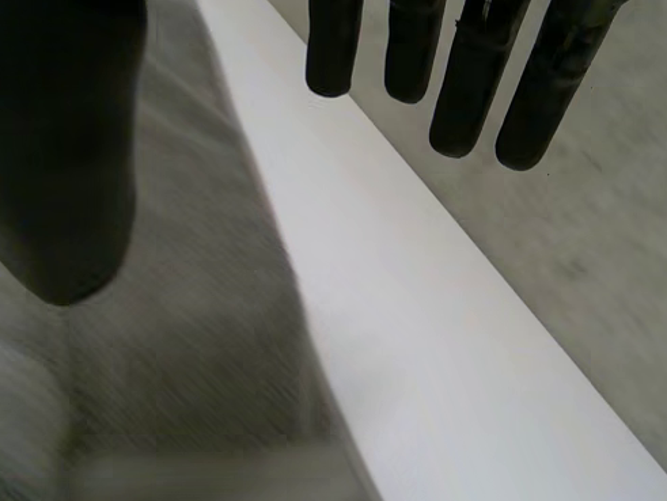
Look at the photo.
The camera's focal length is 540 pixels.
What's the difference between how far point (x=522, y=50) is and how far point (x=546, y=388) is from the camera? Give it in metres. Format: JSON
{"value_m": 0.086}

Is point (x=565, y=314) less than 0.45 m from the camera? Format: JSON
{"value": false}

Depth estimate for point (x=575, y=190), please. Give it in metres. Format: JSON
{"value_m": 0.616}

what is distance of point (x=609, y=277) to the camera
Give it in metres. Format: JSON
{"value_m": 0.603}

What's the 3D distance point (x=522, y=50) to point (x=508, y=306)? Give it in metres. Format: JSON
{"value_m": 0.305}

